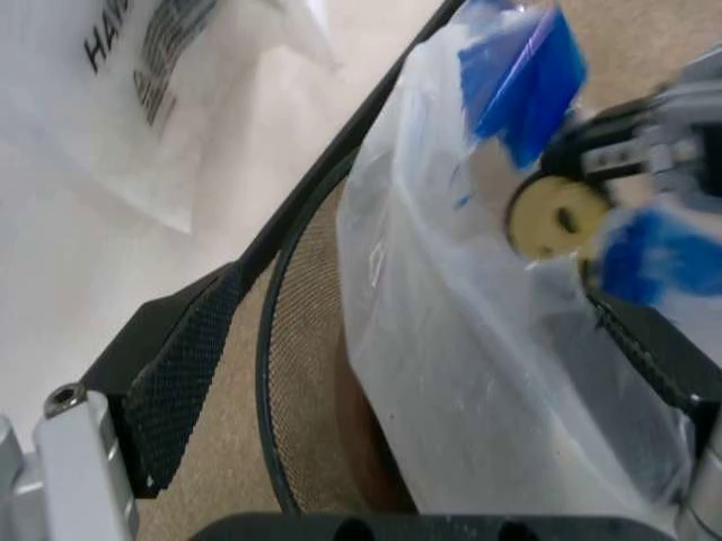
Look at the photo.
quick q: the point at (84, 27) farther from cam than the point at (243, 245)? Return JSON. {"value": false}
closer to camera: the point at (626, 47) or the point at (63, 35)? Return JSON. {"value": "point at (63, 35)"}
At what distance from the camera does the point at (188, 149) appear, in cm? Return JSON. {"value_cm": 35.7}
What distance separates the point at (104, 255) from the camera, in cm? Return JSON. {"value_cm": 39.3}
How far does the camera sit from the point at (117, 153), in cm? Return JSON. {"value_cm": 28.9}
